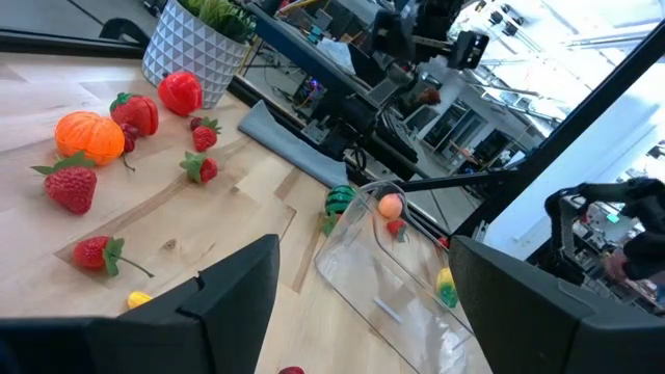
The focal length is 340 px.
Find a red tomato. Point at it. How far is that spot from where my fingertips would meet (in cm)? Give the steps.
Where the fingertips would meet: at (366, 249), depth ≈ 11.0 cm
Red tomato: at (179, 89), depth ≈ 40.3 cm
Ahead = object depth − fingertip depth = 40.3 − 11.0 = 29.3 cm
Right of the fingertips ≈ -19.8 cm
Down from the fingertips ≈ -14.0 cm
Distance = √(ahead² + right² + down²) = √(29.3² + (-19.8)² + (-14.0)²) = 38.0 cm
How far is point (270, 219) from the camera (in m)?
0.343
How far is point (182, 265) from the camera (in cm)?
24.3
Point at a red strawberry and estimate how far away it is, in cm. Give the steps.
Position in the image: (200, 165)
Opposite edges: (185, 161), (215, 176)
Span in the image = √((215 − 185)² + (176 − 161)²) = 34 px
Real span ≈ 3.2 cm
Distance from the camera = focal length × real span / span in the image = 340 × 3.2 / 34 = 32.0 cm
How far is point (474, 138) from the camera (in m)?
3.672
